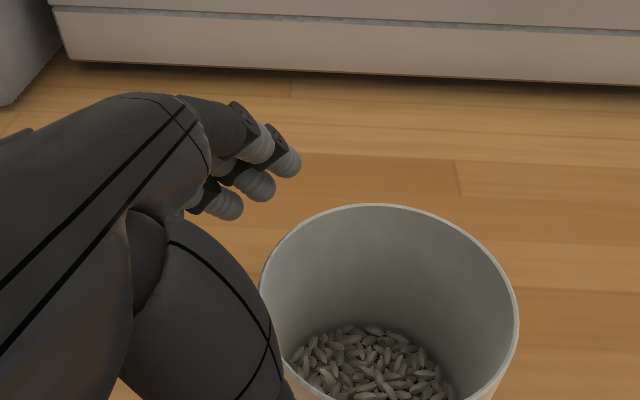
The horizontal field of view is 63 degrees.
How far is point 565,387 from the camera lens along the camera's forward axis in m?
0.256

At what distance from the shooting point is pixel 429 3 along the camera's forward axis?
40.2 cm

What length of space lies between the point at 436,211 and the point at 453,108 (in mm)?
129

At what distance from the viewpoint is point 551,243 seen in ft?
1.072

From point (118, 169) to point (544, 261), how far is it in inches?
11.52

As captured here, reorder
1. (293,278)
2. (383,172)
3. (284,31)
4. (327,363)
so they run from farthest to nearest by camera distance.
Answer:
(284,31) → (383,172) → (327,363) → (293,278)

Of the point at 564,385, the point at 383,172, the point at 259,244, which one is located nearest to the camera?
the point at 564,385

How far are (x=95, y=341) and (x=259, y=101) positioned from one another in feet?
1.274

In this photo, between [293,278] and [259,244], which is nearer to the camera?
[293,278]

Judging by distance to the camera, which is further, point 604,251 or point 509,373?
point 604,251

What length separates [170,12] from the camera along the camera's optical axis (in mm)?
419

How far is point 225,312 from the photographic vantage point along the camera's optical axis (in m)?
0.079

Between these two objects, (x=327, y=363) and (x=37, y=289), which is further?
(x=327, y=363)

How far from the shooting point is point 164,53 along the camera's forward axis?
1.448 feet

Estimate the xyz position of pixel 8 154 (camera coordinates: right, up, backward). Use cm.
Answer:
(-4.3, 0.6, -7.1)

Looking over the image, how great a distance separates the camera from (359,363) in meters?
0.225

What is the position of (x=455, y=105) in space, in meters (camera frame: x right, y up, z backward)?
(0.115, 0.080, -0.439)

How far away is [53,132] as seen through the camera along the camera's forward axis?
8.3 centimetres

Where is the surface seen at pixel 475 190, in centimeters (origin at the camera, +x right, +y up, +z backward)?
(10.8, 0.7, -36.1)

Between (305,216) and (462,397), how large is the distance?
0.162 metres

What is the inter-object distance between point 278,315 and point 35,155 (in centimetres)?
13.6

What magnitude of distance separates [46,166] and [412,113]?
0.384 metres

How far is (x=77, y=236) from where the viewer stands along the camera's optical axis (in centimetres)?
6.4
